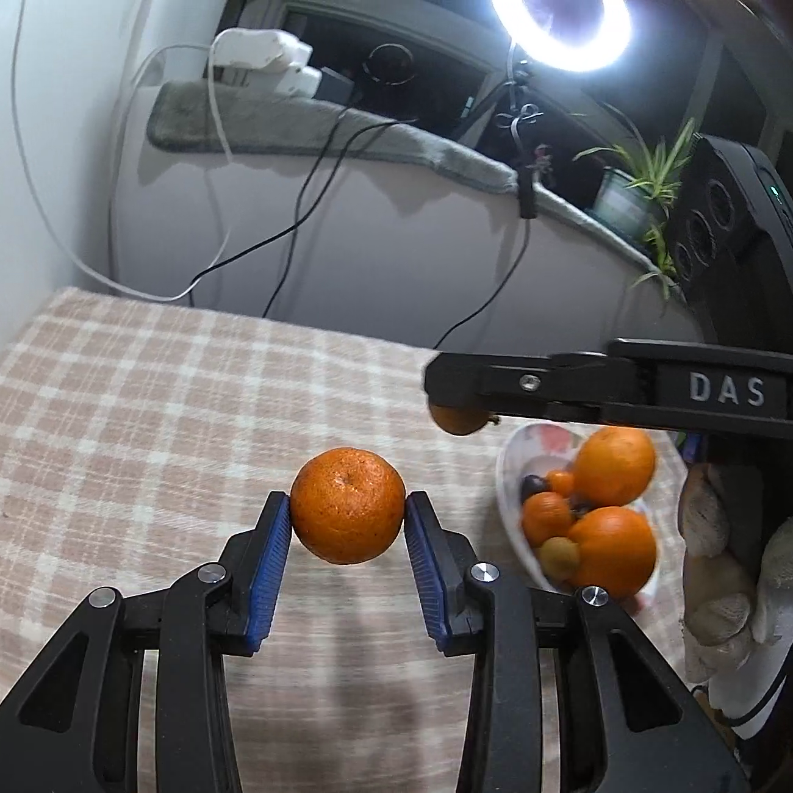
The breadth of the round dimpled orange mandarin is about 36 mm.
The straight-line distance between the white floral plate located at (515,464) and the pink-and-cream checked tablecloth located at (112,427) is 274 mm.
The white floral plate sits 251 mm from the camera.
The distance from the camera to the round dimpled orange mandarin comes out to 107 mm.
